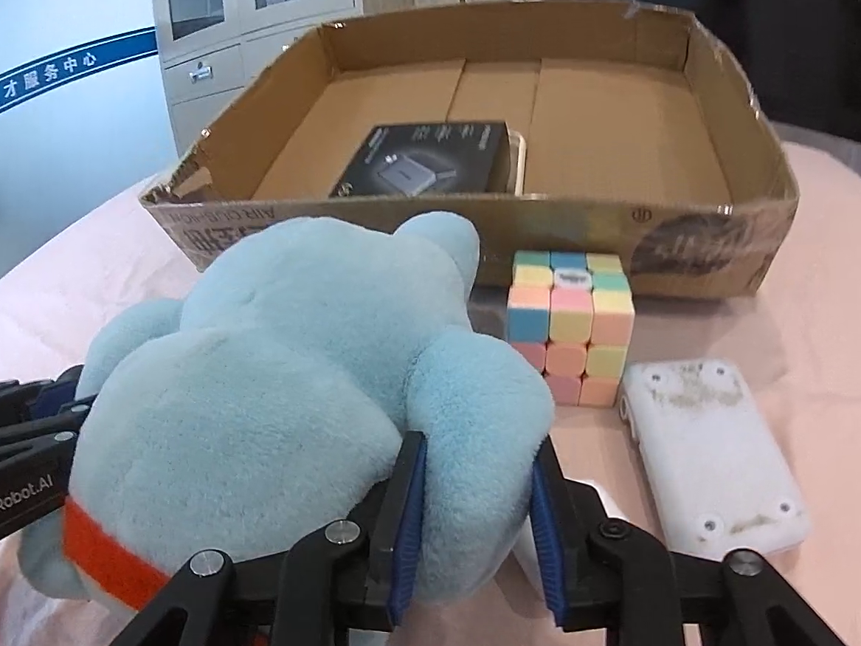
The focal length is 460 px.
A robot must reject the incorrect claim about distance to the camera. Which does it reject: the blue plush toy is nearer or the pastel puzzle cube at (x=572, y=314) is nearer? Answer in JSON.
Answer:
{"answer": "the pastel puzzle cube is nearer"}
Reading this image like a line of Arabic text, which would you reach first, the blue plush toy or the pastel puzzle cube at (x=572, y=314)? Answer in JSON.
Answer:
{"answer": "the pastel puzzle cube"}
Which vertical line of a 3x3 composition grid lies farther from the blue plush toy: right or left? Answer in JSON.
Answer:
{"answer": "right"}
If two balls were rolled at equal speed straight from the camera, one to the pastel puzzle cube at (x=572, y=314) and one to the blue plush toy, which object would be hit first, the pastel puzzle cube at (x=572, y=314) or the blue plush toy? Answer in JSON.
Answer:
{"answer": "the blue plush toy"}
